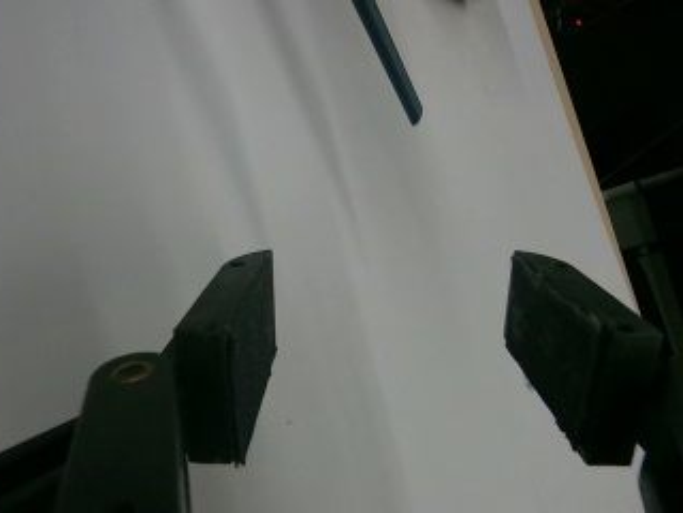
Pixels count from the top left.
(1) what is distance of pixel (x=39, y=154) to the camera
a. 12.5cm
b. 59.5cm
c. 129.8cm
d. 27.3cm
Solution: a. 12.5cm
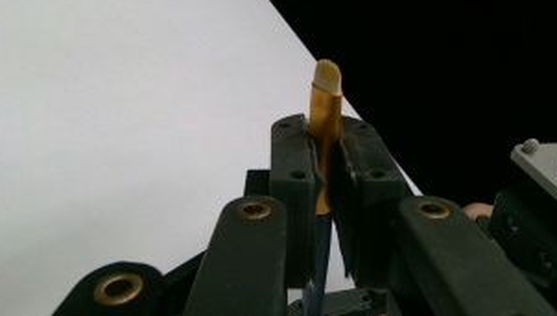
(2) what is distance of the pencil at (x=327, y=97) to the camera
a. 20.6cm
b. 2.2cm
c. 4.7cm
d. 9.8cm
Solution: d. 9.8cm
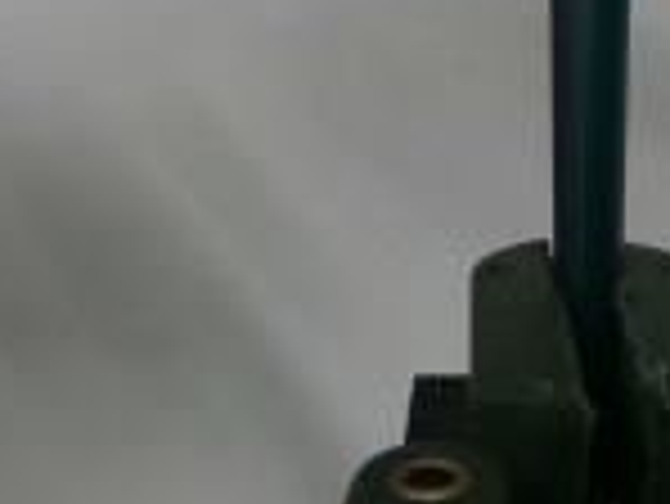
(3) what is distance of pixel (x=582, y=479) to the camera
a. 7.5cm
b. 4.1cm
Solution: a. 7.5cm
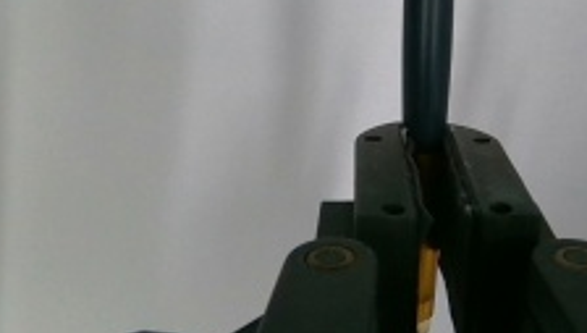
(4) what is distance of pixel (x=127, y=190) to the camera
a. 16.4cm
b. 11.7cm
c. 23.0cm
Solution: a. 16.4cm
